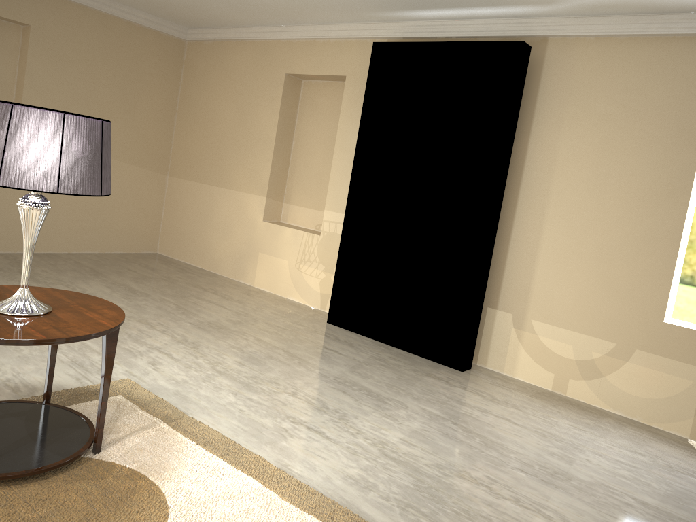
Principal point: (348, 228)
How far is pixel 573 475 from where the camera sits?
8.72 feet

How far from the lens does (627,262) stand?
11.8 ft

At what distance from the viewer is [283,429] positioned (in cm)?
264

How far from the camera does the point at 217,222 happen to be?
5.85 metres

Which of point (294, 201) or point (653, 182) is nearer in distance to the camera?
point (653, 182)

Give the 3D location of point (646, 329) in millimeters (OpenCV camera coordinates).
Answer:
(1742, 592, 3519)

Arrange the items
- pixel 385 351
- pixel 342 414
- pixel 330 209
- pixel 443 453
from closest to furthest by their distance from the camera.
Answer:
1. pixel 443 453
2. pixel 342 414
3. pixel 385 351
4. pixel 330 209

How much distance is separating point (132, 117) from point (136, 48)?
25.8 inches

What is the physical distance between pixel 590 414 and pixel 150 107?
4823 mm

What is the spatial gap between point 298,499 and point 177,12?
4.75 meters

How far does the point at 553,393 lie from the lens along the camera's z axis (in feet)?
12.4

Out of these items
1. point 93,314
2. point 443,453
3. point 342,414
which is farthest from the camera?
point 342,414

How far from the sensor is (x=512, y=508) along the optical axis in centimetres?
228

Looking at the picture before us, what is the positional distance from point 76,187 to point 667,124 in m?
3.17

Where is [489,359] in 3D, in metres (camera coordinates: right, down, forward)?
(0.97, 0.89, 4.10)

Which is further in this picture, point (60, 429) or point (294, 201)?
point (294, 201)

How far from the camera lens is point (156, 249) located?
6.41m

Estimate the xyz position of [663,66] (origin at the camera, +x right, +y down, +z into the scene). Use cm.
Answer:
(184, -95, 351)

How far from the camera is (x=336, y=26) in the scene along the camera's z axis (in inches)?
195

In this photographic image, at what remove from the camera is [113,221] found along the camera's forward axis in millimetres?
5950

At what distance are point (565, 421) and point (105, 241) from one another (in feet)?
14.9

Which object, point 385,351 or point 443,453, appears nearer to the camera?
point 443,453

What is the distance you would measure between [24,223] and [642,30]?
3.41 m
